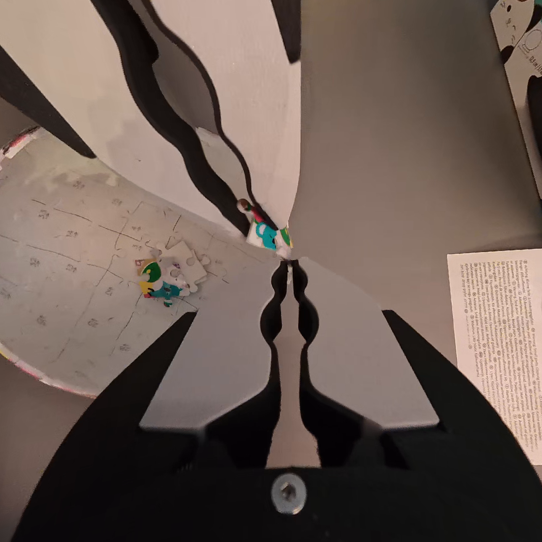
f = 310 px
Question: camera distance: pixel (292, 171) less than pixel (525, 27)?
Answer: yes

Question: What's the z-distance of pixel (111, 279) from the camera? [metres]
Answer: The camera is 0.193m from pixel (111, 279).

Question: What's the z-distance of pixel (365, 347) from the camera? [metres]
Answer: About 0.081m.

